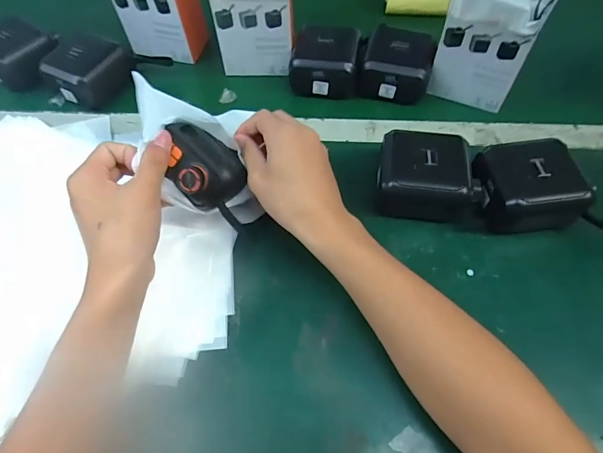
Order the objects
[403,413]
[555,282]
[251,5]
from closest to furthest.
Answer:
[403,413], [555,282], [251,5]

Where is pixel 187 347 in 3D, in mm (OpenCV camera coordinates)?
(-106, 111, 368)

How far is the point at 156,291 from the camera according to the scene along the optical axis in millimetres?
392

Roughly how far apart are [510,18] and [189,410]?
495 mm

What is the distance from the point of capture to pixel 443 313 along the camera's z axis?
12.30 inches

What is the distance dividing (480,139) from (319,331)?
0.309 meters

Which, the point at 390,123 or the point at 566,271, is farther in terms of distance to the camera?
the point at 390,123

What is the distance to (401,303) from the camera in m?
0.316

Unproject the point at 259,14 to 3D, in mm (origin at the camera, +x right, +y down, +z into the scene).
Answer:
(-52, -261, 491)

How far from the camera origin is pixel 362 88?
1.735 feet

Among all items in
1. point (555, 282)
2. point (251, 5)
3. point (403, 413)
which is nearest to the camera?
point (403, 413)

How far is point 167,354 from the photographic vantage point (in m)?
0.362

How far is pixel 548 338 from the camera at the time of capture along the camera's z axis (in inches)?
14.19

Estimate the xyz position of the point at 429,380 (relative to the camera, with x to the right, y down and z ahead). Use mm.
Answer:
(97, 116, 300)

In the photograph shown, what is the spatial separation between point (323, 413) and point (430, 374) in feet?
0.333

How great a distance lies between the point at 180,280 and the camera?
0.402m

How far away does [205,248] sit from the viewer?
1.386 feet

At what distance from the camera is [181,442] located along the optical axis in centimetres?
32.9

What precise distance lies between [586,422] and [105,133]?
0.592 meters

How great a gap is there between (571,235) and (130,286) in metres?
0.420

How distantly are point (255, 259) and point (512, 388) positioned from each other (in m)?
0.252

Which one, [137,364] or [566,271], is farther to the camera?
[566,271]

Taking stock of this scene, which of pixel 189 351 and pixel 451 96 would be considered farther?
pixel 451 96
